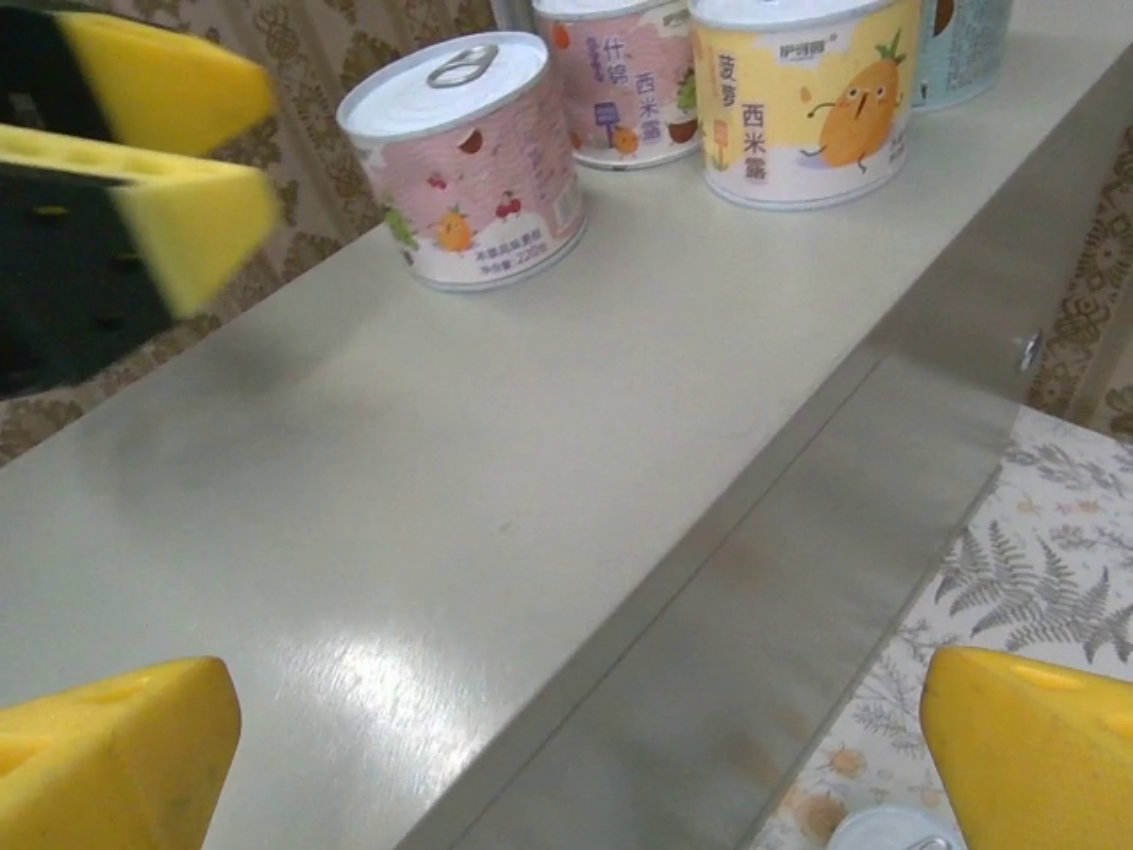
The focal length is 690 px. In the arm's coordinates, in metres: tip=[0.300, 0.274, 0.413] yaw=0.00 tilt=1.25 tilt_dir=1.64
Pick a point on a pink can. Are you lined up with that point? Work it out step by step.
Pink can: at (620, 52)
Spot straight below the gripper: (633, 803)
Error right in the picture ≈ 0.021 m
Error up in the picture ≈ 0.239 m
Picture right, in the arm's axes = (cos(yaw), sin(yaw)) = (cos(0.00), sin(0.00)) = (1.000, 0.000)
Picture up, in the arm's axes = (-sin(yaw), cos(yaw)) = (0.000, 1.000)
Move = error right × picture right + error up × picture up = 0.021 × (1.000, 0.000) + 0.239 × (0.000, 1.000) = (0.021, 0.239) m
Goal = tip + move = (0.300, 0.274) + (0.021, 0.239) = (0.321, 0.513) m
Length of the move = √(0.021² + 0.239²) = 0.240 m
Lined up (within 0.02 m)? 0.240 ≥ 0.02, so no
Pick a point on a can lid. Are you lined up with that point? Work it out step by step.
Can lid: at (454, 80)
Spot straight below the gripper: (633, 803)
Error right in the picture ≈ -0.036 m
Error up in the picture ≈ 0.208 m
Picture right, in the arm's axes = (cos(yaw), sin(yaw)) = (cos(0.00), sin(0.00)) = (1.000, 0.000)
Picture up, in the arm's axes = (-sin(yaw), cos(yaw)) = (0.000, 1.000)
Move = error right × picture right + error up × picture up = -0.036 × (1.000, 0.000) + 0.208 × (0.000, 1.000) = (-0.036, 0.208) m
Goal = tip + move = (0.300, 0.274) + (-0.036, 0.208) = (0.264, 0.482) m
Length of the move = √((-0.036)² + 0.208²) = 0.211 m
Lined up (within 0.02 m)? 0.211 ≥ 0.02, so no
